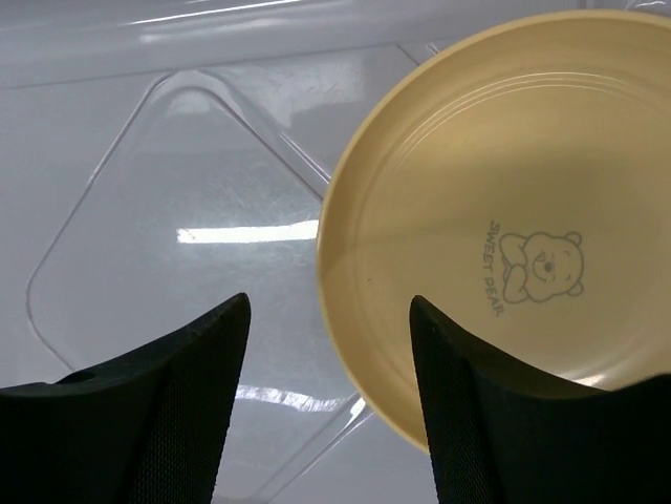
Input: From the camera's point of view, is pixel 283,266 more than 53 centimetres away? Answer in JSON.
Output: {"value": false}
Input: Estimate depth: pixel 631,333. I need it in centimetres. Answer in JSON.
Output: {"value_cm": 18.6}
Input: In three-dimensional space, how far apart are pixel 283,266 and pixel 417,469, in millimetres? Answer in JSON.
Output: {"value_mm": 133}
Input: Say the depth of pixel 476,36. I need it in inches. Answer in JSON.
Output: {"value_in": 6.3}
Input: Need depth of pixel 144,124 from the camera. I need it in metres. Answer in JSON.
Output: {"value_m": 0.216}
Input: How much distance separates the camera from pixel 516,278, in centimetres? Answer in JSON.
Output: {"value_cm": 19.3}
